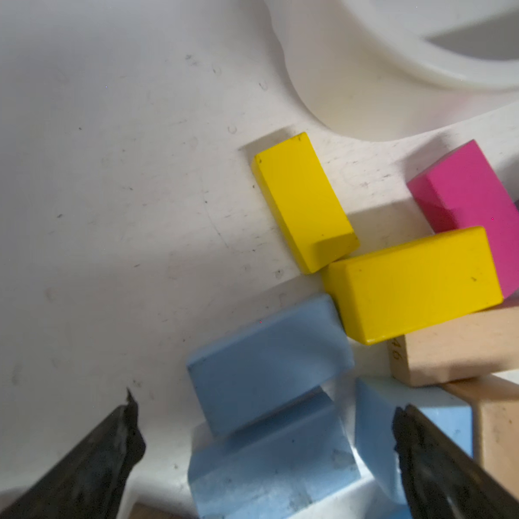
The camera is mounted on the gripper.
the blue block located at <266, 364> maximum length: 0.059 meters
camera-to-blue block located at <266, 364> distance: 0.110 meters
